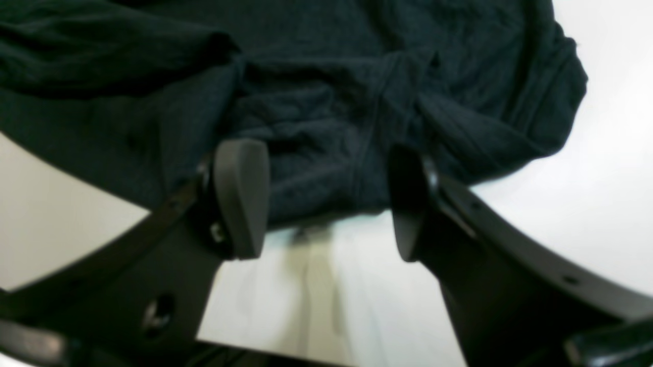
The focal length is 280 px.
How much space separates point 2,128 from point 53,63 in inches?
2.48

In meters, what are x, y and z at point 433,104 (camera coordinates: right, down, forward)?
(0.059, -0.044, 0.155)

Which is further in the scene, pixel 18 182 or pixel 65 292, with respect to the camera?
pixel 18 182

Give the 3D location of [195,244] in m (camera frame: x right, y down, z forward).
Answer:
(-0.036, 0.017, 0.076)

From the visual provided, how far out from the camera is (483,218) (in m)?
0.067

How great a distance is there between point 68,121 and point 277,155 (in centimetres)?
16.3

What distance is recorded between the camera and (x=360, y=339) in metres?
0.139

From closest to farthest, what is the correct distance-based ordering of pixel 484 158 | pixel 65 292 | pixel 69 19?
pixel 65 292 < pixel 484 158 < pixel 69 19

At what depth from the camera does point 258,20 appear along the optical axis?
20.1cm

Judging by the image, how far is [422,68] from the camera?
158 millimetres

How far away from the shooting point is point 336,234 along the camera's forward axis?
15.4 cm

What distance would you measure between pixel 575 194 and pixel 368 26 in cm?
15.5

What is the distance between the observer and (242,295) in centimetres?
15.3

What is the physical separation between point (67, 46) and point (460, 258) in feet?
0.941

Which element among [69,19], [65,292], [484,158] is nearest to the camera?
[65,292]

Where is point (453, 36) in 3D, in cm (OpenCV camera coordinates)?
(7.7, -9.0, 17.1)

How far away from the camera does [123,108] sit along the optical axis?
0.191 metres

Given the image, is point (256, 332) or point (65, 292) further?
point (256, 332)

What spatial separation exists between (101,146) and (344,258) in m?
0.180

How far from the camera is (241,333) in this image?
14.8 cm

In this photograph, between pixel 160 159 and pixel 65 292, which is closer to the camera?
pixel 65 292

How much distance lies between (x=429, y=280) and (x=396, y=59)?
4.86 inches

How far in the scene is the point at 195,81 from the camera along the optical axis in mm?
179
